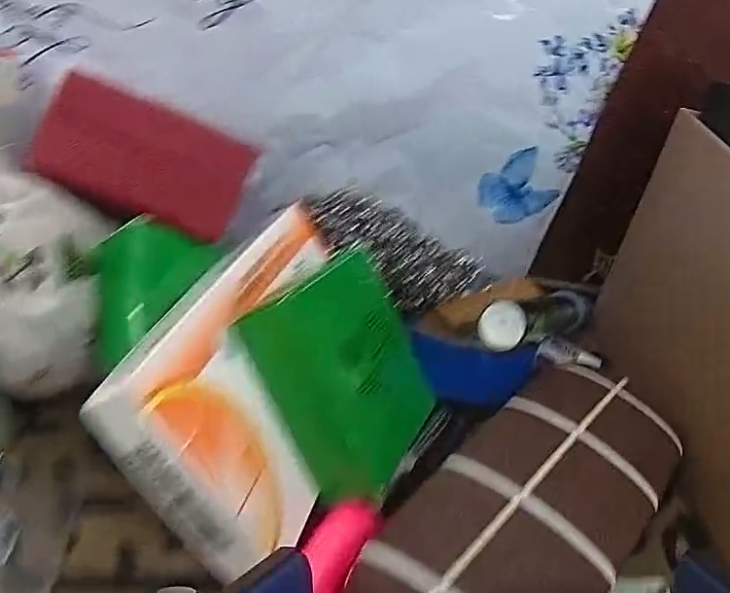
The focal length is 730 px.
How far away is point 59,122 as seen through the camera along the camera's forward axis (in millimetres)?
203

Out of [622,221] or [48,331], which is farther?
[622,221]

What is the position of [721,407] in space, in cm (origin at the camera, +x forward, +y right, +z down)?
(23.7, 12.9, 3.9)

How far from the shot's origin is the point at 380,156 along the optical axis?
297 mm

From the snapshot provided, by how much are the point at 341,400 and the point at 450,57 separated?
15.1 cm

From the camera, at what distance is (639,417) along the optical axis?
0.236m

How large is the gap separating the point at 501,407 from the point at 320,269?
80mm

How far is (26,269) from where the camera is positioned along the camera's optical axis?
18.1 centimetres

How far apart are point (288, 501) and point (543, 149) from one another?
0.189 metres

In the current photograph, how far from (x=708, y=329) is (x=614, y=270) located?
0.073 metres

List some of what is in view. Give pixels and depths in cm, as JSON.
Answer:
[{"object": "red box", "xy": [141, 154], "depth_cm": 21.2}, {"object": "orange-and-green carton", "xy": [248, 387], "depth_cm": 19.3}, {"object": "blue tub", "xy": [470, 357], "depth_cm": 24.3}, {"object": "pink highlighter", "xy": [334, 549], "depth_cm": 18.5}]

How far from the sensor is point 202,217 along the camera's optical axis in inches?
8.69

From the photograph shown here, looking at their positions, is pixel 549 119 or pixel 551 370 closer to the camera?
pixel 551 370

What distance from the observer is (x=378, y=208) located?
0.270m

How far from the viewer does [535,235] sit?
0.323 meters

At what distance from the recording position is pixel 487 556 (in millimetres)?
171

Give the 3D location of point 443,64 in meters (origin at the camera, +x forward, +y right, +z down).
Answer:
(0.278, 0.029, -0.093)

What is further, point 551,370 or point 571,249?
point 571,249
